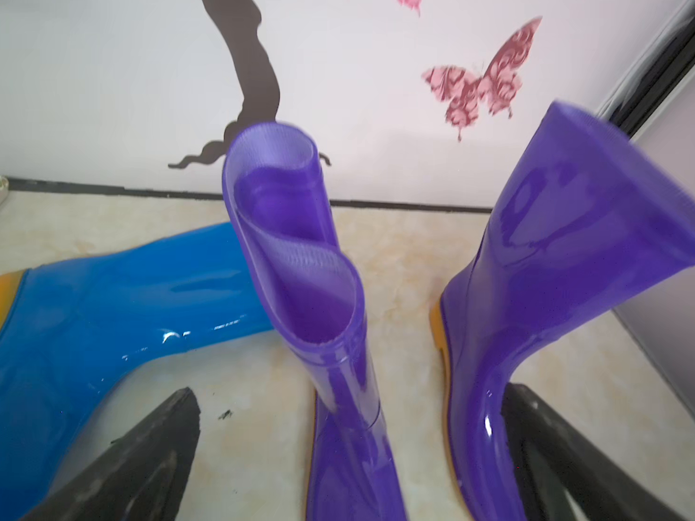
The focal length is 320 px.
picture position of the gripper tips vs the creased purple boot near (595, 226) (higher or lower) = Lower
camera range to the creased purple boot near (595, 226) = 218 millimetres
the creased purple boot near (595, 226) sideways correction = Right by 173 millimetres
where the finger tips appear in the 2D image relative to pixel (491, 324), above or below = Below
